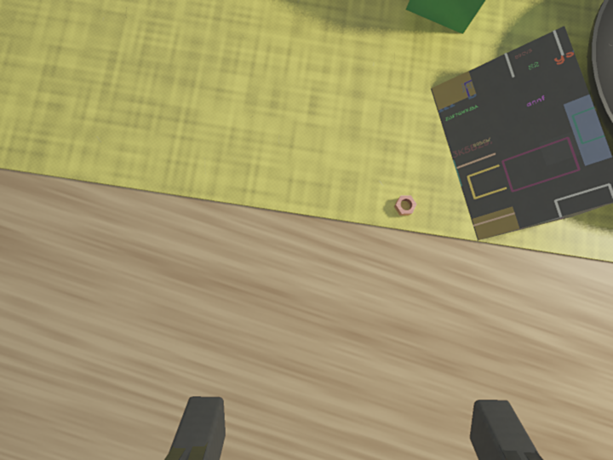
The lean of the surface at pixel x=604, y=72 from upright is 58°.
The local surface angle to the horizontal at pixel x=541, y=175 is 38°.
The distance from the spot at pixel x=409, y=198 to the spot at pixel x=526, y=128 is 6.8 cm.
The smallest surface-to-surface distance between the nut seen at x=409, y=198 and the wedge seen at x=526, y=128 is 2.8 cm.
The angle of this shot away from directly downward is 11°.
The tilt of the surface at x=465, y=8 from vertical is 0°.
